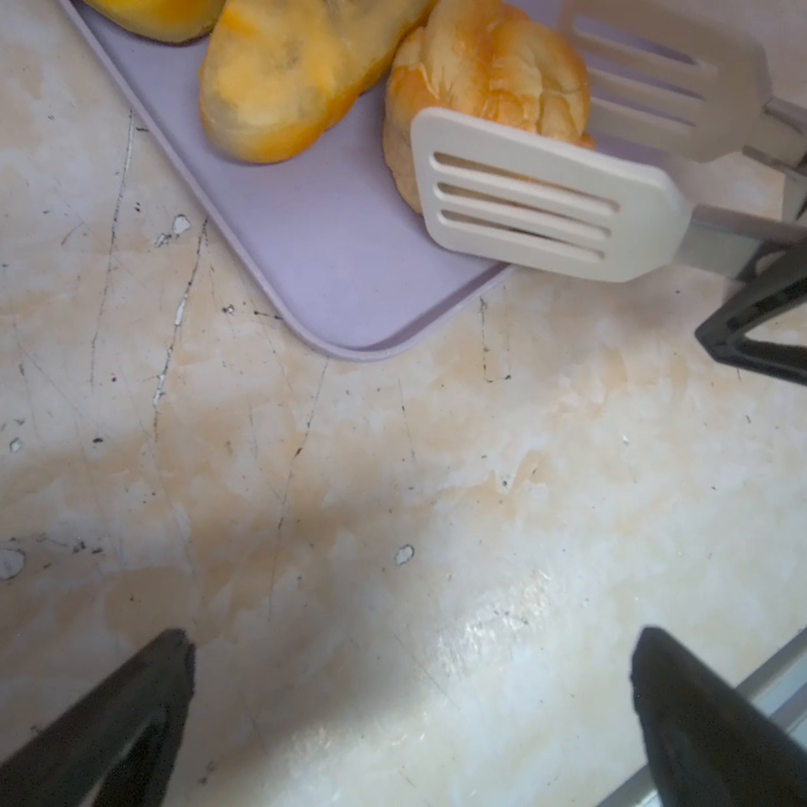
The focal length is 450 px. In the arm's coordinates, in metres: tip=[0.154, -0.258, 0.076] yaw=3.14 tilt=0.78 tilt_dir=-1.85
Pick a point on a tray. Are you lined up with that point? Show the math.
Tray: at (336, 250)
Where the gripper would land if it went straight down: (355, 610)
Gap right in the image: about -0.012 m
Gap up in the image: about 0.127 m
Image right, in the arm's axes = (cos(yaw), sin(yaw)) = (cos(3.14), sin(3.14)) = (-1.000, 0.002)
Image up, in the arm's axes = (-sin(yaw), cos(yaw)) = (-0.002, -1.000)
Move = gap right * image right + gap up * image up = -0.012 * (-1.000, 0.002) + 0.127 * (-0.002, -1.000) = (0.012, -0.127) m
Goal = tip + move = (0.154, -0.258) + (0.012, -0.127) = (0.166, -0.385) m
Length of the move = sqrt(0.012^2 + (-0.127)^2) = 0.128 m
Lined up (within 0.02 m)? 0.128 >= 0.02, so no
